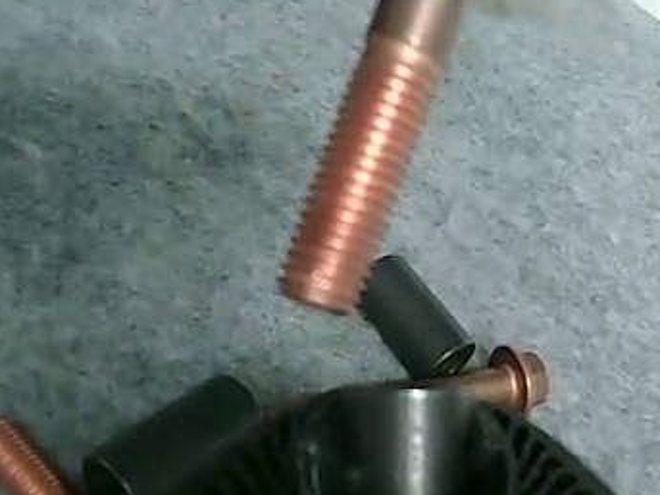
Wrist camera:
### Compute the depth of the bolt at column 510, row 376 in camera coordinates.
Maybe 220 millimetres.

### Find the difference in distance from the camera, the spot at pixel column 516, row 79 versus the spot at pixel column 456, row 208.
I'd say 73 millimetres.

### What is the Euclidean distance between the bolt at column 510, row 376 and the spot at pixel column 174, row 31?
About 168 millimetres apart.

